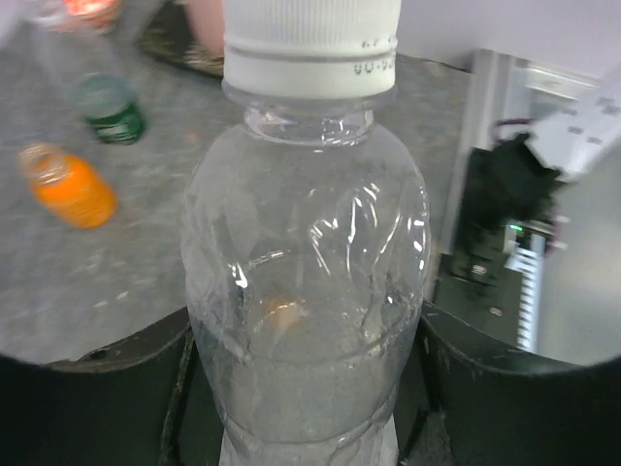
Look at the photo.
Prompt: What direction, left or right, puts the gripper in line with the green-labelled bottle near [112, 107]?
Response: Left

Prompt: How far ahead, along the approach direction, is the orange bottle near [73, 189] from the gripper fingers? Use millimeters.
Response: 214 millimeters

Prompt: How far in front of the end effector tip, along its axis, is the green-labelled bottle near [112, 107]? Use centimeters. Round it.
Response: 28 centimeters

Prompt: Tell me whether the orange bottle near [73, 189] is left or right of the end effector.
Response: Left

